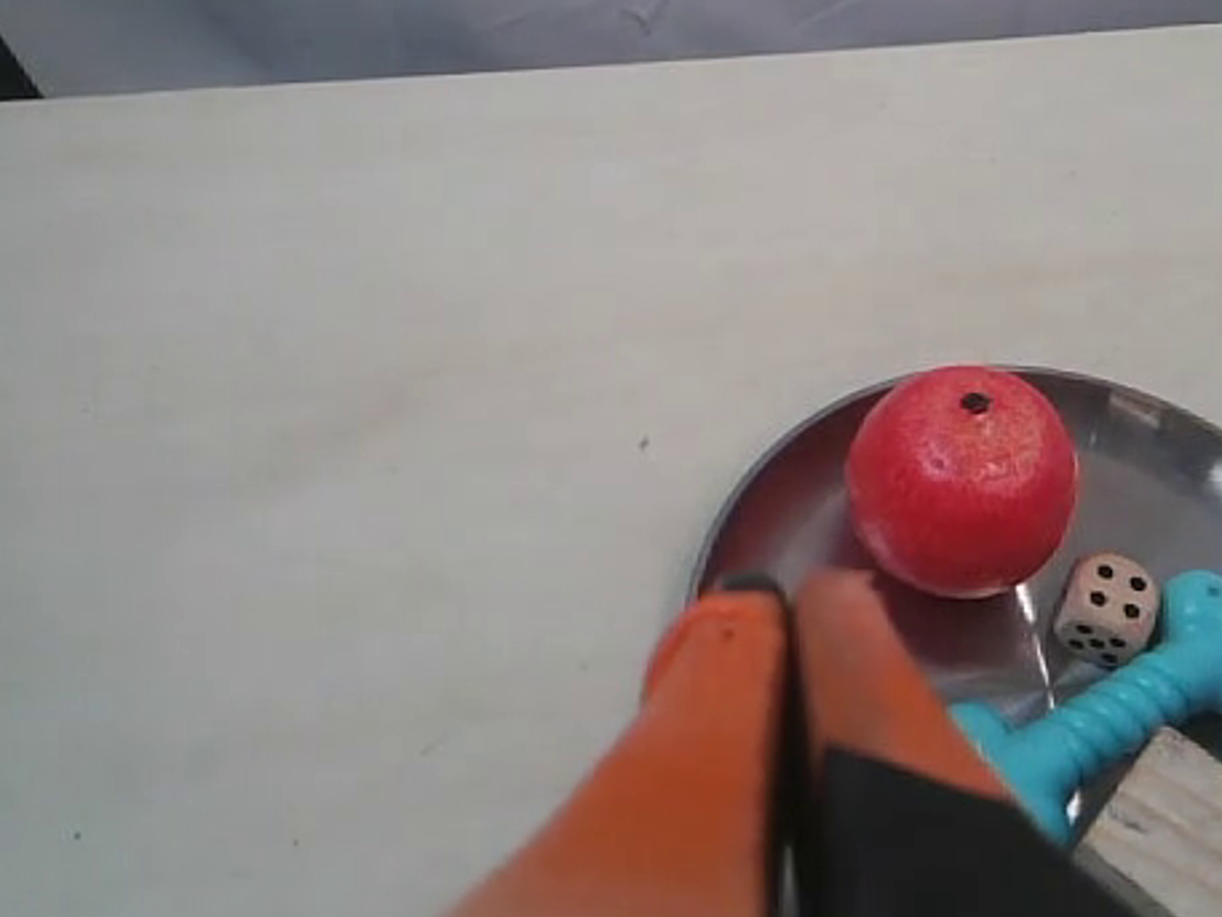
If one sentence says the red ball @ (966,479) is not left of centre and another says the red ball @ (966,479) is not right of centre, which sentence is wrong, the first or the second?

the second

To get the red ball @ (966,479) more centred, should the arm rotate the camera a bit left?

no

